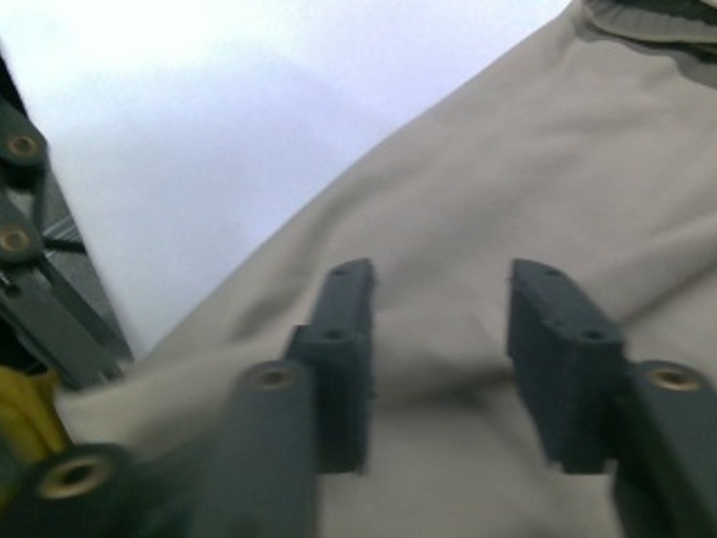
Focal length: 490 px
| the point at column 193, row 310 distance from viewpoint (cm) | 16.1 |
| depth diff the point at column 662, row 149 - the point at column 601, row 514 (cm) | 7.1 |
| farther target (the point at column 563, row 444, the point at column 128, row 225) | point at column 128, row 225 |
| farther target (the point at column 585, row 234, the point at column 274, row 218) | point at column 274, row 218 |
| the point at column 662, row 149 to the point at column 274, row 218 straight line (cm) | 14.8 |
